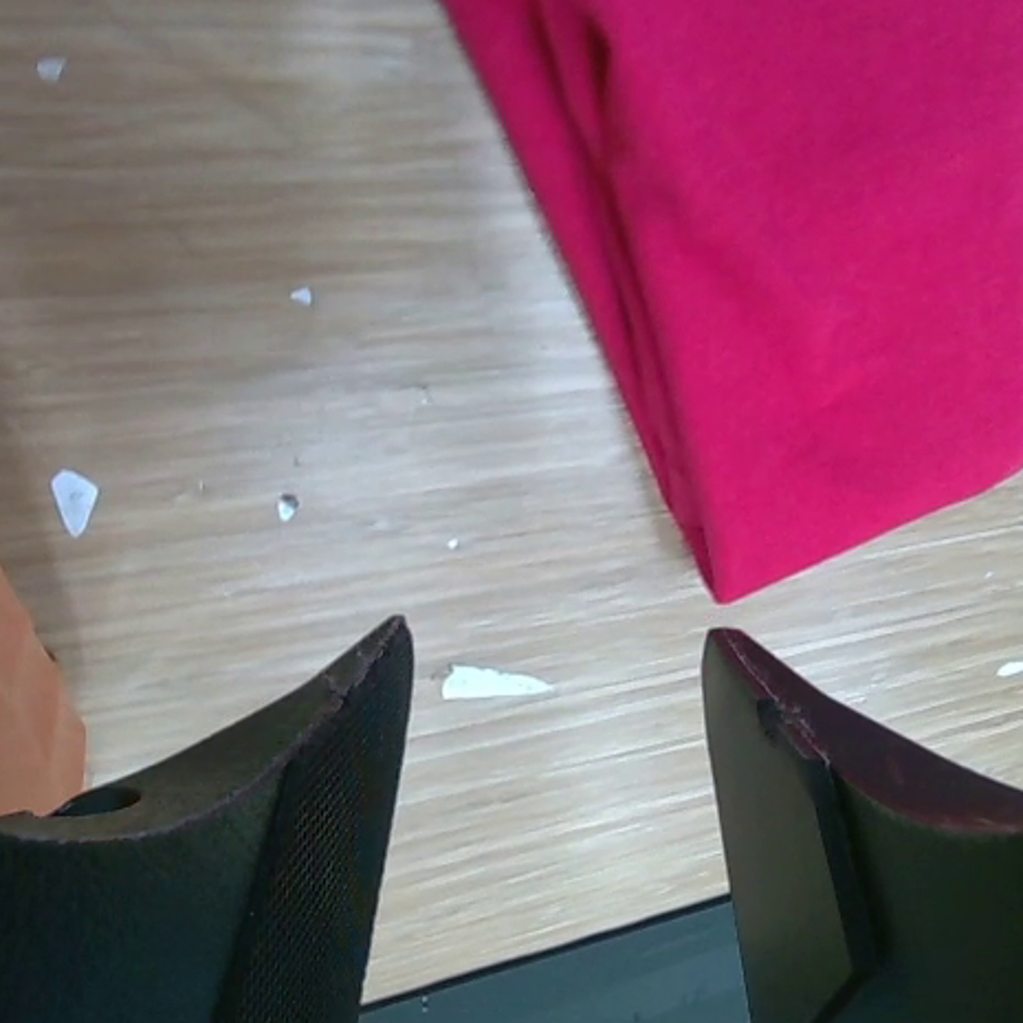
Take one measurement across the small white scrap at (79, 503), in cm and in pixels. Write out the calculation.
Real size: about 1.4 cm
Edges: (68, 470), (87, 526)
Apparent size = sqrt((87 - 68)^2 + (526 - 470)^2) = 59 px
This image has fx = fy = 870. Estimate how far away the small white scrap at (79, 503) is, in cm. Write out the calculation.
Depth = focal length * real size / apparent size = 870 * 1.4 / 59 = 20.6 cm
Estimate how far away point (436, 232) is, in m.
0.196
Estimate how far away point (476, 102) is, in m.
0.186
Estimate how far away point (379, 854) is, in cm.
12.2
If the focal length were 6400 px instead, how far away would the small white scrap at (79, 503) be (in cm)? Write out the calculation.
Depth = focal length * real size / apparent size = 6400 * 1.4 / 59 = 151.9 cm
